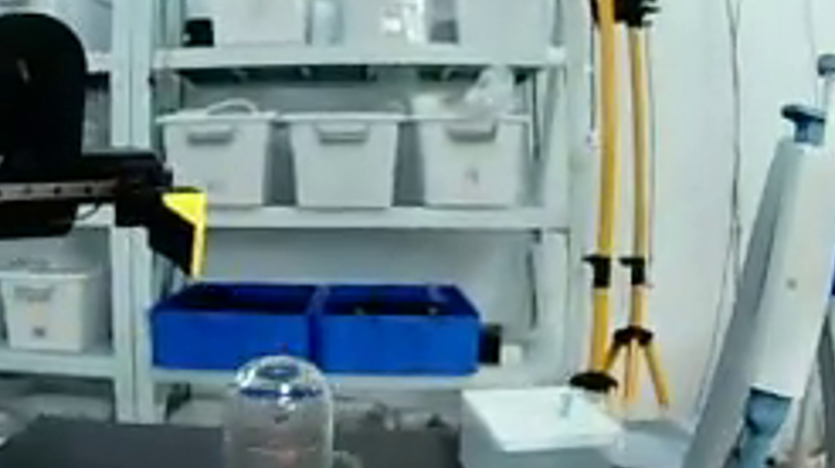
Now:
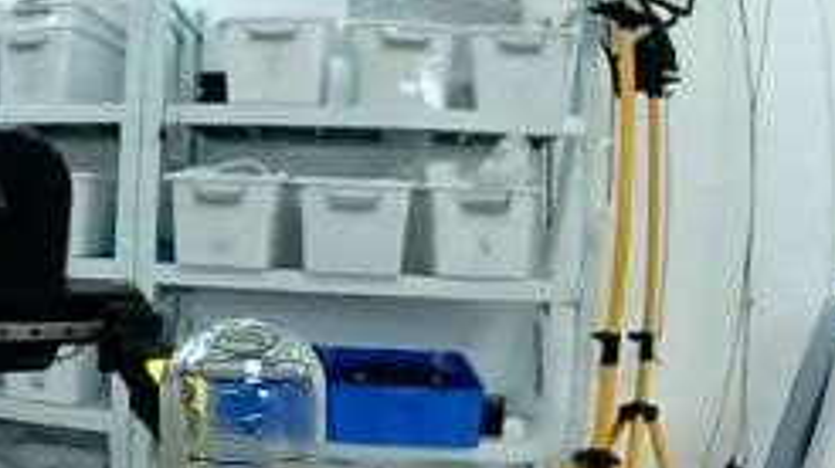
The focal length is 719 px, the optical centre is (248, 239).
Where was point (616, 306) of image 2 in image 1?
[605, 231]
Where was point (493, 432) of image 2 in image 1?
[491, 359]
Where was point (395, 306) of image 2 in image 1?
[388, 239]
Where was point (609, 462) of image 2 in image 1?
[606, 384]
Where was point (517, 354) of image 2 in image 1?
[511, 284]
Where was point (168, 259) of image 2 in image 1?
hidden
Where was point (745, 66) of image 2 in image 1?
out of view
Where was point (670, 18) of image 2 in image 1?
out of view
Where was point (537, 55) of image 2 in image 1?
out of view
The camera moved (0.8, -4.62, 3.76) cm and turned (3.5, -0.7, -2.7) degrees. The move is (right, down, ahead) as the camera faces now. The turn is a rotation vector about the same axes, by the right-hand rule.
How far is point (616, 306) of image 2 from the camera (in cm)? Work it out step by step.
Match in image 1: (605, 231)
Lens distortion: too large to triangulate
Depth ≈ 156.0 cm
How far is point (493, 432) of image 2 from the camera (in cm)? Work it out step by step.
Match in image 1: (491, 359)
Lens distortion: too large to triangulate
Depth ≈ 178.7 cm
